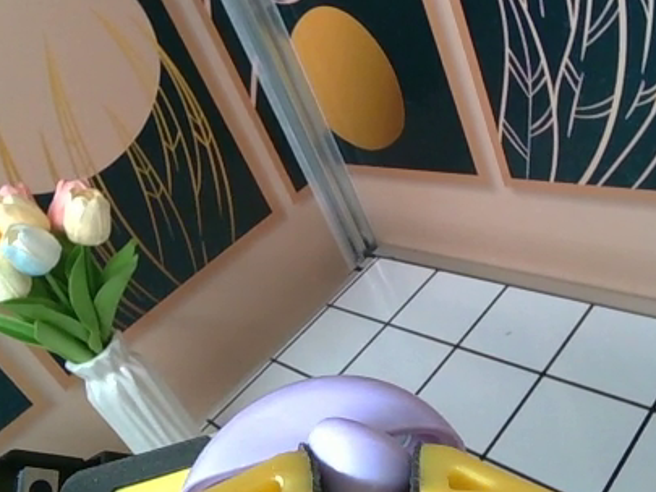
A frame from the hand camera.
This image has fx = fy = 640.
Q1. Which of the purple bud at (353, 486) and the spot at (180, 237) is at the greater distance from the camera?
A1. the spot at (180, 237)

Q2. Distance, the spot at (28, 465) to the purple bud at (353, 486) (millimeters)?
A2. 114 millimeters

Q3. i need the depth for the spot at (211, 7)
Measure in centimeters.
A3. 73.4 centimeters

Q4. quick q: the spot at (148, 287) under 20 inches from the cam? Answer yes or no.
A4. no

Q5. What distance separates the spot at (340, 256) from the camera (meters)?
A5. 0.900 meters

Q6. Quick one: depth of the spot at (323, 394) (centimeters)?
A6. 10.7 centimeters

